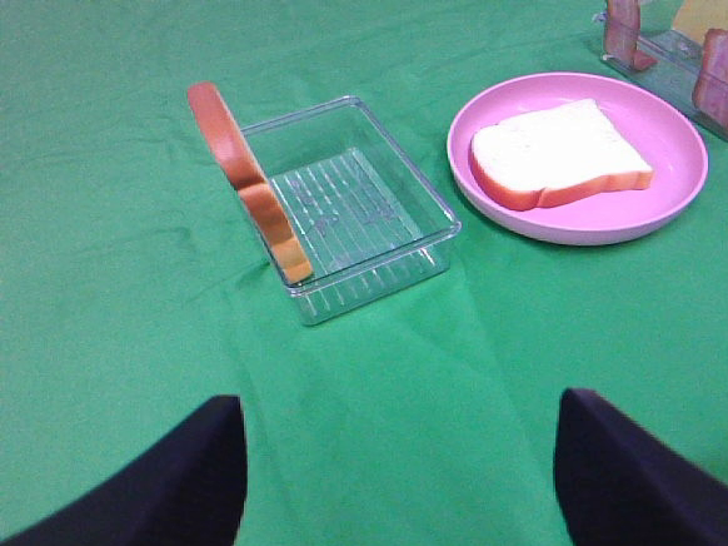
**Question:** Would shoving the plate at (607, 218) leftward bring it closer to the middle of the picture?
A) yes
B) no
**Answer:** A

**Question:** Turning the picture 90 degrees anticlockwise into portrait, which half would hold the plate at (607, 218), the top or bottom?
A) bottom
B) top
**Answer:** B

